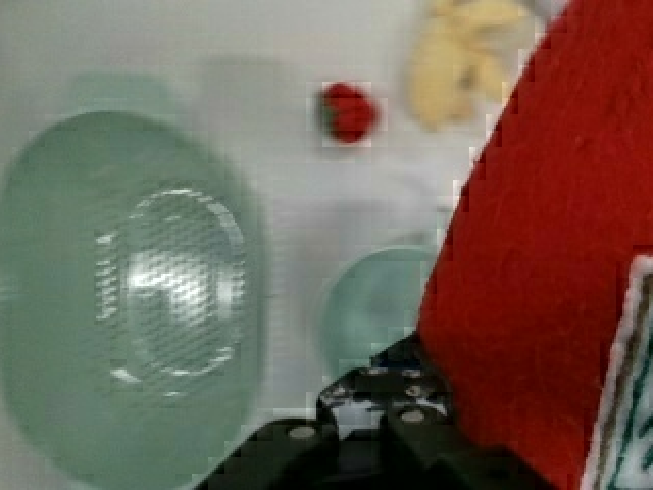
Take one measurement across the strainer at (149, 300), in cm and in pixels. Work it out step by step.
True size: about 18.6 cm
Edges: (1, 300), (264, 300)
Size in the image = 264 - 1 = 263 px
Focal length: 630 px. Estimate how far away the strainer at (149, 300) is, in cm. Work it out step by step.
Distance = focal length * true size / size in the image = 630 * 18.6 / 263 = 44.6 cm
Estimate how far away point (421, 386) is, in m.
0.123
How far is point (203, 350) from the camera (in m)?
0.456
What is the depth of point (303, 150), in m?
0.463
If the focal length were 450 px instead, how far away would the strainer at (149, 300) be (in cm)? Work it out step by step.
Distance = focal length * true size / size in the image = 450 * 18.6 / 263 = 31.8 cm
